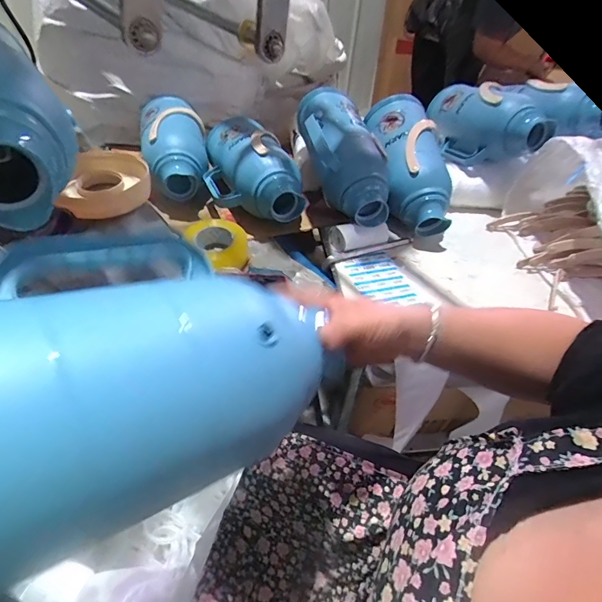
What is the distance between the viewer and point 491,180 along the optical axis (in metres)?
0.935

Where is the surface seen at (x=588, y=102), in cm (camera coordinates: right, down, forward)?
(65.2, -45.0, 87.5)

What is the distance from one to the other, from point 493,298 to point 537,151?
334 mm

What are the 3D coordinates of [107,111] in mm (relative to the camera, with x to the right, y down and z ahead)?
(-532, -524, 1066)

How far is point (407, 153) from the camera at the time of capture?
0.837 metres

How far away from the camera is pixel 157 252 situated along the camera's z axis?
1.037ft

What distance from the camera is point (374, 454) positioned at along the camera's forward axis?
1.749ft

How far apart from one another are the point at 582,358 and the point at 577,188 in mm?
742

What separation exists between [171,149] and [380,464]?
75.9cm

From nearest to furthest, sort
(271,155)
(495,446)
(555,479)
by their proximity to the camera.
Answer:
(555,479) < (495,446) < (271,155)

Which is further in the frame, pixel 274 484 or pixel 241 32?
pixel 274 484

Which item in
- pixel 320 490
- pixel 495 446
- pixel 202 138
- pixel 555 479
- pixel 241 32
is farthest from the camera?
pixel 202 138

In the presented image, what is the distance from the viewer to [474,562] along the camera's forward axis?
0.228m

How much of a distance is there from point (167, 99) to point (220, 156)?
0.855 feet

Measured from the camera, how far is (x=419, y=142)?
0.821 meters

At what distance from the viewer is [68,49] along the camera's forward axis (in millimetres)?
1007

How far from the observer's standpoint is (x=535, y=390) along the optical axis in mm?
389

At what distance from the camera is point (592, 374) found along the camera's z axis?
0.964 ft

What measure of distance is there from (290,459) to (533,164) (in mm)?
799

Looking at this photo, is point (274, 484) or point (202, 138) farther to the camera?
point (202, 138)

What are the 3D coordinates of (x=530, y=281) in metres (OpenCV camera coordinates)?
(0.472, -0.041, 0.797)

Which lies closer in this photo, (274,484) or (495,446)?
(495,446)
